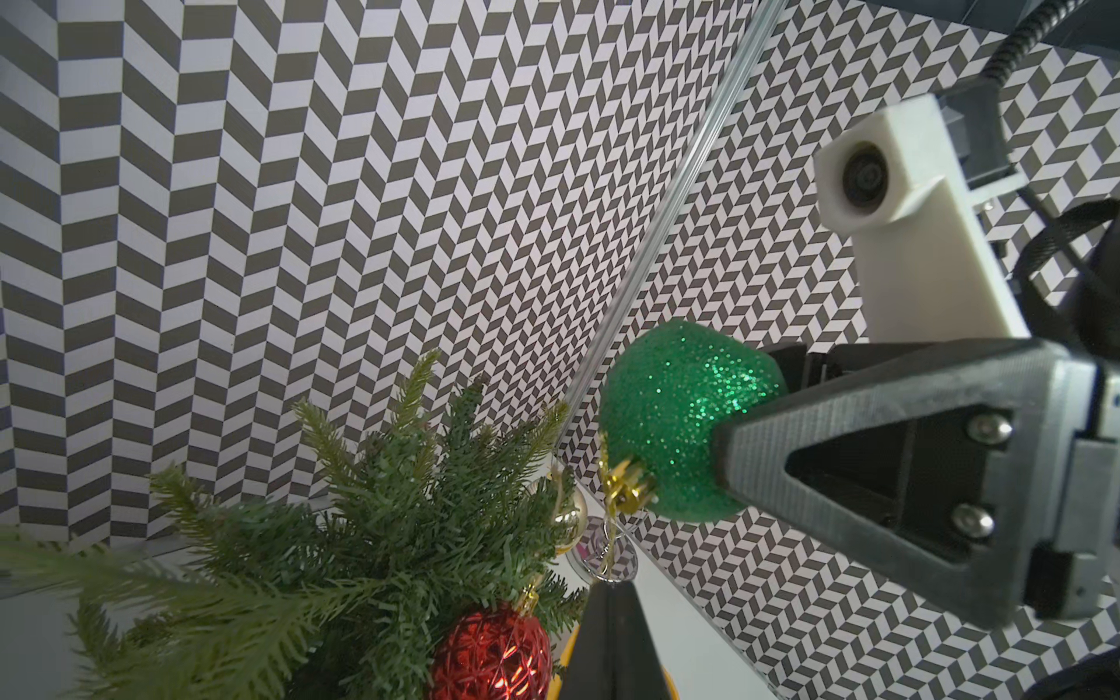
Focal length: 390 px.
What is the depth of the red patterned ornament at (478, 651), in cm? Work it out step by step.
Physical span ~ 4.7 cm
Edges: (437, 651), (550, 651)
Span in pixels = 550 - 437 = 113 px
Distance from the camera = focal length * physical span / span in pixels = 390 * 4.7 / 113 = 16.2 cm
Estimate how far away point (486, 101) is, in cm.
41.2
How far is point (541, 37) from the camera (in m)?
0.41
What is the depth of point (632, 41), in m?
0.50
